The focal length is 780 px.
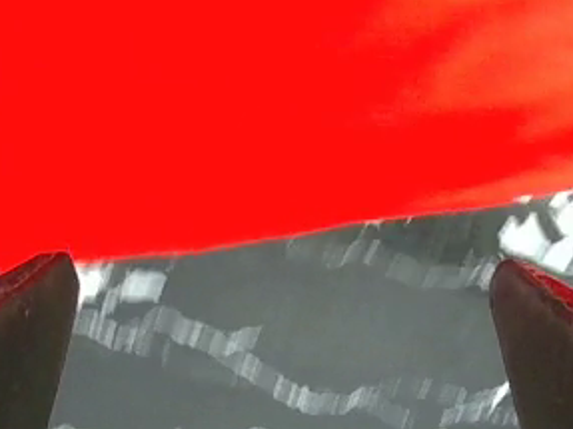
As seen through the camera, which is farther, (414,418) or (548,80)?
(414,418)

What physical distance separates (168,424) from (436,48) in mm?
145

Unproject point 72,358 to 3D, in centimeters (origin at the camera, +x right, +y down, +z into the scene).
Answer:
(-6.5, 4.4, 24.0)

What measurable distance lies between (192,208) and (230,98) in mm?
34

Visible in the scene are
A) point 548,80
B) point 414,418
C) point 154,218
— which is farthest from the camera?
point 414,418

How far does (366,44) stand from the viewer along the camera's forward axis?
189 mm

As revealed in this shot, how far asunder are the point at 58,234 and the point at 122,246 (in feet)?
0.059

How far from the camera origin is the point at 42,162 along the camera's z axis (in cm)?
20.8

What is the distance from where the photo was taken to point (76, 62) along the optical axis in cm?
19.5

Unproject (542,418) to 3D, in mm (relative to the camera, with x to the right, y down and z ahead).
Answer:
(41, 33, 125)

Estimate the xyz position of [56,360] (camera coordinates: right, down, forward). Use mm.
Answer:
(-42, 27, 144)

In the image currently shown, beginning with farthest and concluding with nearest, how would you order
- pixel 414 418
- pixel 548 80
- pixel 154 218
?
1. pixel 414 418
2. pixel 154 218
3. pixel 548 80

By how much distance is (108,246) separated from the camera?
22.0cm

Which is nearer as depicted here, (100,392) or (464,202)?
(464,202)

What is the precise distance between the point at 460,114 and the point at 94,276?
11.2 centimetres

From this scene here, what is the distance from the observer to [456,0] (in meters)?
0.184

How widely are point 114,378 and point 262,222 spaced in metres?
0.073

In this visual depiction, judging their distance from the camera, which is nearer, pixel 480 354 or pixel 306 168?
pixel 306 168

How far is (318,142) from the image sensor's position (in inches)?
7.96

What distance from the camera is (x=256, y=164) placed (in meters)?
0.206

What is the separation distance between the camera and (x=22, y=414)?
12.6 cm

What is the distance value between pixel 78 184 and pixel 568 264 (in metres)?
0.137

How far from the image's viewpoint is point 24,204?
0.704ft
